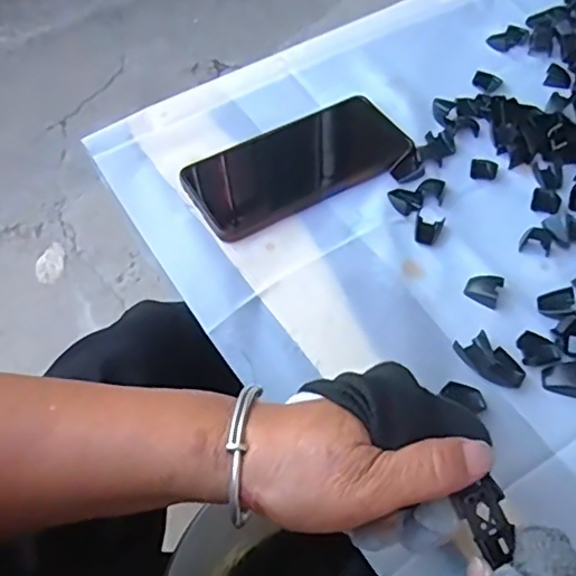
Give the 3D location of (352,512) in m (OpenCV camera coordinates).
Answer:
(0.025, 0.087, 0.246)

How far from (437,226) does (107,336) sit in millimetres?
275

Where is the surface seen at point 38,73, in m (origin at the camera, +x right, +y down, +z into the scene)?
(-0.496, -0.428, 1.245)

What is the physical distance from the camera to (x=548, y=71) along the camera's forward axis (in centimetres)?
53.3

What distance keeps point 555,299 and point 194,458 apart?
0.836 feet

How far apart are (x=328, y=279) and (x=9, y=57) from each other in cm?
116.2

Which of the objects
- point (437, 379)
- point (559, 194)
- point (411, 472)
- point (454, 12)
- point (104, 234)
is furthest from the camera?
point (104, 234)

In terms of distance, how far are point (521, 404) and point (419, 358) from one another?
2.44 inches

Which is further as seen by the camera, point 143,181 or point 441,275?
point 143,181

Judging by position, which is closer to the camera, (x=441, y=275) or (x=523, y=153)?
(x=441, y=275)

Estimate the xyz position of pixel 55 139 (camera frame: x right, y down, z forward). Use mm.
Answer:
(-429, -275, 1157)

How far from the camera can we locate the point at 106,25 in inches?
51.46

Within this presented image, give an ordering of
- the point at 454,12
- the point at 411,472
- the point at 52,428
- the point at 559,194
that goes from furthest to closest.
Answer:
the point at 454,12 → the point at 559,194 → the point at 52,428 → the point at 411,472

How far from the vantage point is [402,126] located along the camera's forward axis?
48.4 cm

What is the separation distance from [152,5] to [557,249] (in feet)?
3.91

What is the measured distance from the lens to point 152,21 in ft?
4.34

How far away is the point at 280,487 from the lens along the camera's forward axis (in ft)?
0.84

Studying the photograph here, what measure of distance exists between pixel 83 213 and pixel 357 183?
28.17 inches

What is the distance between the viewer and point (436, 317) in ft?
1.28

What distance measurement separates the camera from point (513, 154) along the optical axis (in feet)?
1.54

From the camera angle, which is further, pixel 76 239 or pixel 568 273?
pixel 76 239

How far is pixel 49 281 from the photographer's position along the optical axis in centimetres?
100.3

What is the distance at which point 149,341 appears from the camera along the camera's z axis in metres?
0.52
